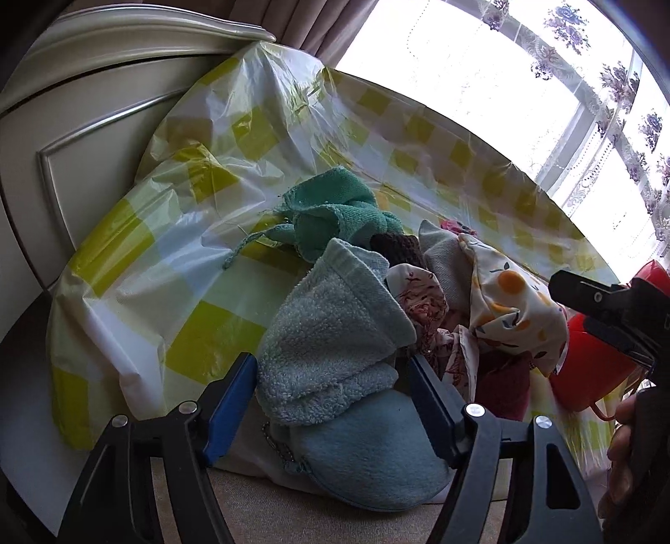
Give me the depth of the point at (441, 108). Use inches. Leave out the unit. 19.2
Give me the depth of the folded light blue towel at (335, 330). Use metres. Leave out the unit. 0.112
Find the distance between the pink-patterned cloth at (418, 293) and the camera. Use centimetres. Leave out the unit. 13.0
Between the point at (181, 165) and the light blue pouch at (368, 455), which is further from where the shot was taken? point at (181, 165)
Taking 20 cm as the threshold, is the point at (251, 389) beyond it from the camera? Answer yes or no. No.
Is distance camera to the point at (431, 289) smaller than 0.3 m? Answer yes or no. Yes.
